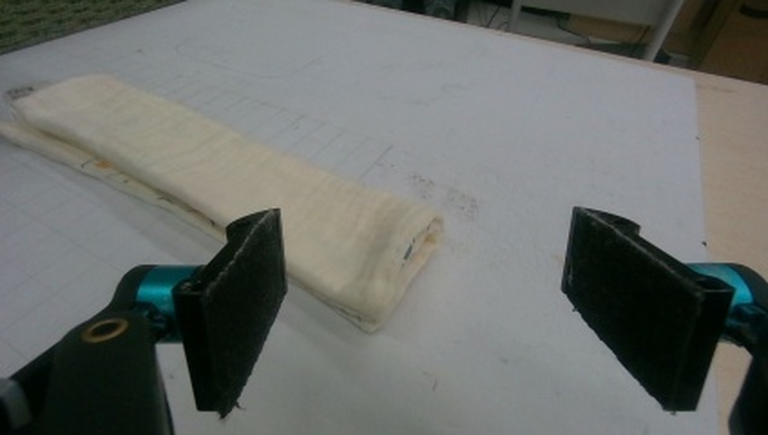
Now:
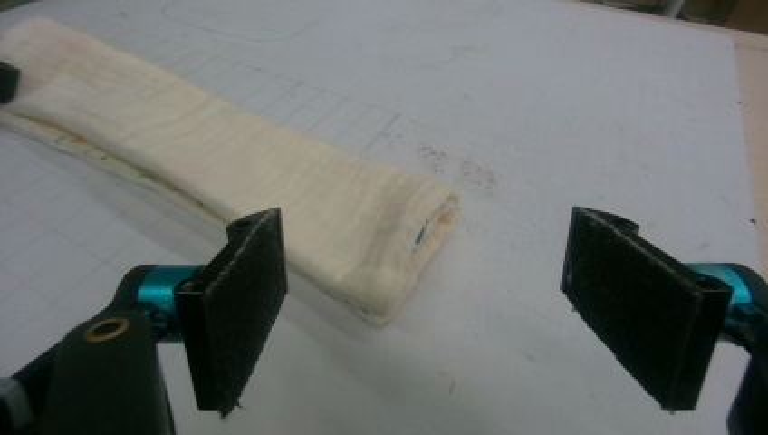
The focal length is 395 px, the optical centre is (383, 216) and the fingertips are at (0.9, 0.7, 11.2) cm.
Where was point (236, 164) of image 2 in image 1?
[246, 189]
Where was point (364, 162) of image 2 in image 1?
[360, 188]
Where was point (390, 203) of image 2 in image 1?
[382, 225]
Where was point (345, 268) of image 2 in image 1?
[343, 281]
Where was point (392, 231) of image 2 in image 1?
[383, 248]
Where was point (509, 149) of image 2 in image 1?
[491, 178]
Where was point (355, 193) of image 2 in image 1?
[352, 215]
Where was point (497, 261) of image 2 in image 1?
[477, 277]
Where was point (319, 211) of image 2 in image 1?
[320, 231]
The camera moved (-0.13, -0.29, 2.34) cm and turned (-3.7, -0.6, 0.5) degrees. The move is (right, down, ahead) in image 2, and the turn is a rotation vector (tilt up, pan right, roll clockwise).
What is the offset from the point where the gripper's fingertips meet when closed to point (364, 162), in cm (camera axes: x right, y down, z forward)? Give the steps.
In image 1: (360, 188)
Lens distortion: small
Without the rotation = (360, 188) rotated by (3.7, 0.6, -0.5) degrees = (364, 162)
Parallax in x = 364 − 364 = 0 px, too small to triangulate
Depth ≈ 19.4 cm
Right of the camera = (x − centre x) × depth / focal length = (364 − 383) × 19.4 / 395 = -0.9 cm
Down from the camera = (y − centre y) × depth / focal length = (162 − 216) × 19.4 / 395 = -2.7 cm
From the fingertips = (right, down, depth) − fingertips = (-0.9, -2.7, 19.4) − (0.9, 0.7, 11.2) = (-1.8, -3.4, 8.2) cm
Would the fingertips close on that exact spot? no
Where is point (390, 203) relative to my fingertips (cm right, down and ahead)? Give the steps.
In image 1: (382, 225)
Lens distortion: small
Without the rotation = (382, 225) rotated by (3.7, 0.6, -0.5) degrees = (386, 199)
Parallax in x = 386 − 390 = -4 px, too small to triangulate
Depth ≈ 17.2 cm
Right of the camera = (x − centre x) × depth / focal length = (390 − 383) × 17.2 / 395 = 0.3 cm
Down from the camera = (y − centre y) × depth / focal length = (203 − 216) × 17.2 / 395 = -0.6 cm
From the fingertips = (right, down, depth) − fingertips = (0.3, -0.6, 17.2) − (0.9, 0.7, 11.2) = (-0.6, -1.3, 6.0) cm
Would the fingertips close on that exact spot? no
